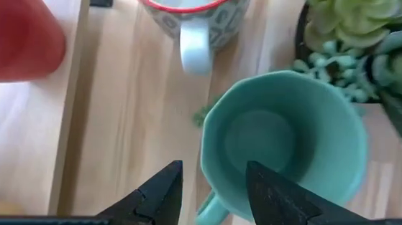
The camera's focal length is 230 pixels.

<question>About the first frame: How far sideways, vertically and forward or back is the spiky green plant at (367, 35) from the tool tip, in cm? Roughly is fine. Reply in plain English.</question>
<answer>Shift 9 cm to the right, 6 cm up and 5 cm forward.</answer>
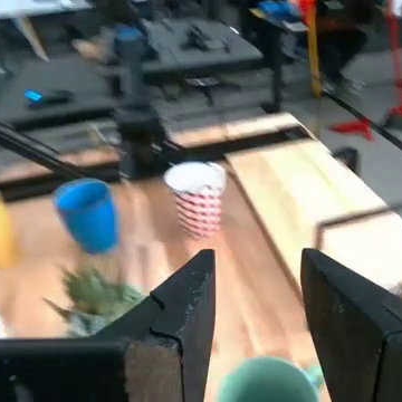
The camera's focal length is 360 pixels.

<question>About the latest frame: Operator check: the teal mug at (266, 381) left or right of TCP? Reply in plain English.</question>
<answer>It's right for the teal mug at (266, 381).</answer>
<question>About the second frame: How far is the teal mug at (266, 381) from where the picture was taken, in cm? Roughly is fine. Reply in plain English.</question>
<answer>Around 35 cm.</answer>
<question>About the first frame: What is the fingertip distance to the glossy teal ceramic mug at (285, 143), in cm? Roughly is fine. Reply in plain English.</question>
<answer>13 cm away.</answer>
